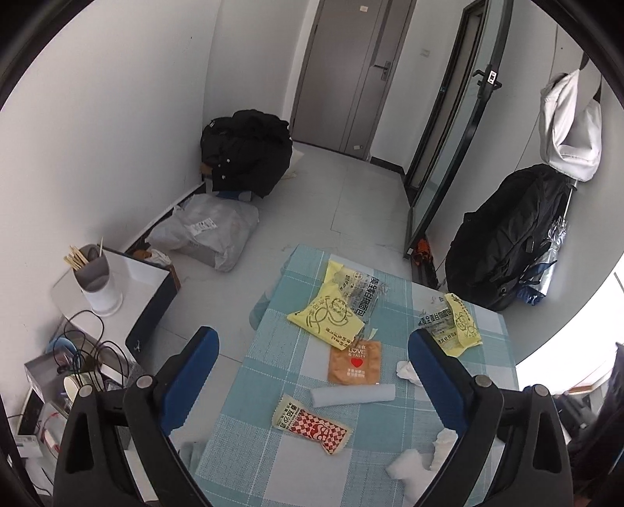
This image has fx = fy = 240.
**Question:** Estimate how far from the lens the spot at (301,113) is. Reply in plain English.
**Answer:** As far as I can tell, the spot at (301,113) is 84.5 inches from the camera.

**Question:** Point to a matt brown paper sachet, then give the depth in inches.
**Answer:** (354,363), 10.2 inches

